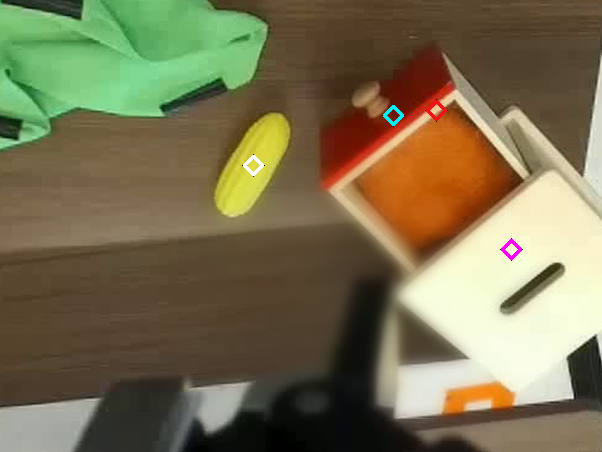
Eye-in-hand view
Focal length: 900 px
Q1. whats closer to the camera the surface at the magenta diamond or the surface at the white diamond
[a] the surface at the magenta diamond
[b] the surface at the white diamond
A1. a

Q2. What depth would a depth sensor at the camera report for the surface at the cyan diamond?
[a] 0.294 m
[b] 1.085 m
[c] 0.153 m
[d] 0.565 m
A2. d

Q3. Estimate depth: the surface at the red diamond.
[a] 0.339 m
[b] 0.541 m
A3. b

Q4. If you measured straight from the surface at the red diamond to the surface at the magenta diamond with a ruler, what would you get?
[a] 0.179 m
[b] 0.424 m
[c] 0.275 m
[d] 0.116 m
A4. d

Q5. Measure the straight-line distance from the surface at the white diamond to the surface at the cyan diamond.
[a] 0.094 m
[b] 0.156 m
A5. b

